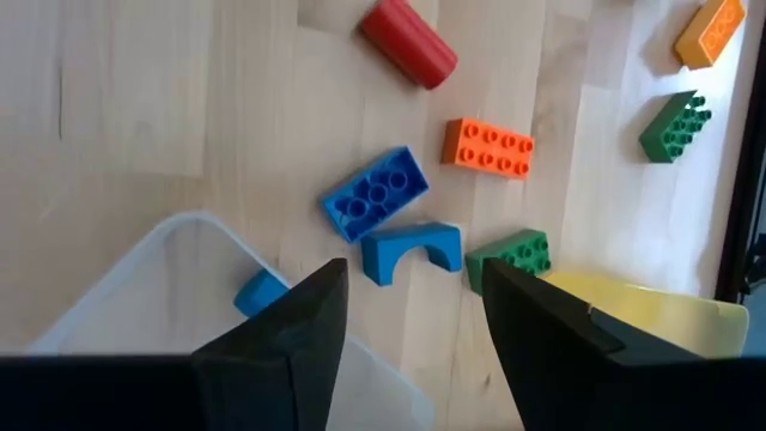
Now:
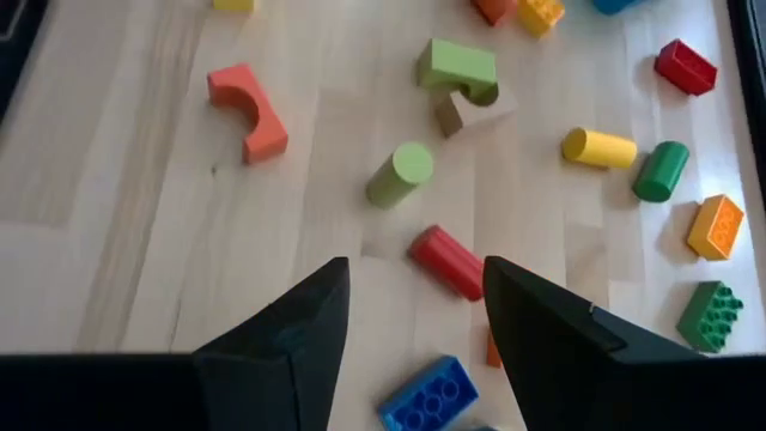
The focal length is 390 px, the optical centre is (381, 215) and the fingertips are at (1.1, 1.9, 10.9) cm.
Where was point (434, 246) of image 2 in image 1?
[391, 17]
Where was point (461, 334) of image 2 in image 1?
[416, 127]
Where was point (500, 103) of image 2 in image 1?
out of view
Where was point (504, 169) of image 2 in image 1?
out of view
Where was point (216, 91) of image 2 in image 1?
out of view
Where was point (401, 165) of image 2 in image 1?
out of view
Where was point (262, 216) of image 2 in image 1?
out of view
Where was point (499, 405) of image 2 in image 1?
[450, 202]
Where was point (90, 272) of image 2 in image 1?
out of view
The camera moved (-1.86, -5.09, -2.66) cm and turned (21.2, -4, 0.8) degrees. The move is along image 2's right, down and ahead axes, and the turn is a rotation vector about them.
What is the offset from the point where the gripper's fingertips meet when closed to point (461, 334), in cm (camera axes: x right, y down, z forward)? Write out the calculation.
Match in image 1: (416, 127)
Lens distortion: small
With the camera's turn undone = (416, 127) rotated by (-21.2, 4, -0.8) degrees = (443, 272)
Disparity in y = 272 - 334 = -62 px
Pixels from centre = 272 - 215 = 57 px
Depth = (focal length * move down - pixels from centre * move ahead) / disparity = (390 * (-5.09) - 57 * (-2.66)) / (-62) = (-1985.1 - (-151.62)) / (-62) = -1833.48 / (-62) = 29.6 cm
Right of the camera = (x - centre x) * depth / focal length = (461 - 381) * 29.6 / 390 = 6.1 cm
Down from the camera = (y - centre y) * depth / focal length = (334 - 215) * 29.6 / 390 = 9.0 cm
From the fingertips = (right, down, depth) - fingertips = (6.1, 9.0, 29.6) - (1.1, 1.9, 10.9) = (5.0, 7.1, 18.7) cm
Between the fingers? no
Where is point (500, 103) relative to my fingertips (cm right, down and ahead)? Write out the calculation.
Match in image 1: out of view, so can't triangulate
Depth: about 32.9 cm
Right of the camera = (x - centre x) * depth / focal length = (500 - 381) * 32.9 / 390 = 10.0 cm
Down from the camera = (y - centre y) * depth / focal length = (103 - 215) * 32.9 / 390 = -9.4 cm
From the fingertips = (right, down, depth) - fingertips = (10.0, -9.4, 32.9) - (1.1, 1.9, 10.9) = (8.9, -11.3, 22.0) cm
Between the fingers? no
